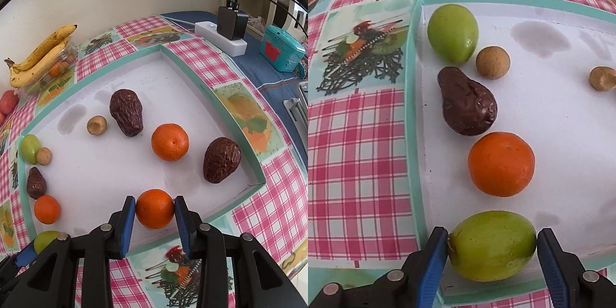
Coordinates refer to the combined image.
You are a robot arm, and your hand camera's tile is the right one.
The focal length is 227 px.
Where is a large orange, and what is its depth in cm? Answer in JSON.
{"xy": [501, 164], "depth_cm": 11.9}
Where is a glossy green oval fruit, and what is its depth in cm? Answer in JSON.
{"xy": [492, 245], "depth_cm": 10.4}
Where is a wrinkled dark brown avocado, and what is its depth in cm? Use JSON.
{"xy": [466, 101], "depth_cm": 12.3}
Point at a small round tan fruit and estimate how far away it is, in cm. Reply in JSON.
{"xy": [493, 61], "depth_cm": 14.4}
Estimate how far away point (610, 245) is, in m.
0.15
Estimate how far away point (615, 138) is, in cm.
17.2
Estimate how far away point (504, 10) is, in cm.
17.3
